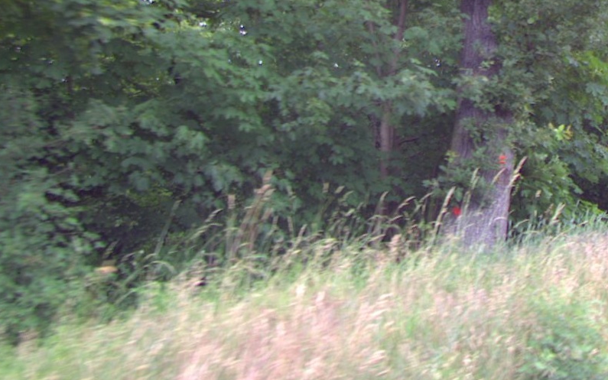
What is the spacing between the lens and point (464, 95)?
8751 millimetres

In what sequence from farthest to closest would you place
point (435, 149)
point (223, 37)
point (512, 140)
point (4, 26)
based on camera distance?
1. point (435, 149)
2. point (512, 140)
3. point (223, 37)
4. point (4, 26)

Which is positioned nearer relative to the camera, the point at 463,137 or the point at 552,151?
the point at 463,137

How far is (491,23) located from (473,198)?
1.99 meters

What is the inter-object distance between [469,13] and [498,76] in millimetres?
765

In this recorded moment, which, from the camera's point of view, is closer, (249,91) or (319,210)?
(249,91)

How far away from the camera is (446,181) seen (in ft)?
28.9

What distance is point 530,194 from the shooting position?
1002 centimetres

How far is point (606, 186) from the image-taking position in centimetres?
1236

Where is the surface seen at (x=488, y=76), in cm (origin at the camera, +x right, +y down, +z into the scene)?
(211, -123, 845)

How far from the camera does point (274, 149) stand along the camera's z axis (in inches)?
357

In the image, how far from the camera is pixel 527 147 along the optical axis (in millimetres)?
10629

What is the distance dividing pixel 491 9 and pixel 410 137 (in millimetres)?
2779

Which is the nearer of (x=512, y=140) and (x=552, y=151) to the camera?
(x=512, y=140)

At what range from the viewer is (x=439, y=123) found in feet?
32.3

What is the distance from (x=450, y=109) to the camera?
889cm

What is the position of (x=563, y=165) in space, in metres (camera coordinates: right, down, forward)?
(3.18, -0.29, 9.10)

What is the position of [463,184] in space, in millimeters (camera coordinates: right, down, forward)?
(1891, -63, 8839)

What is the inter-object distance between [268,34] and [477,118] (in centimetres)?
262

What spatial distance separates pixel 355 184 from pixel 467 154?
4.84 ft

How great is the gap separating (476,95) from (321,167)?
6.81 ft

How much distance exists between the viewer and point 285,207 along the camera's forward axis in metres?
8.01

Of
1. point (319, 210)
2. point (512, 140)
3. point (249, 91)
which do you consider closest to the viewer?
point (249, 91)
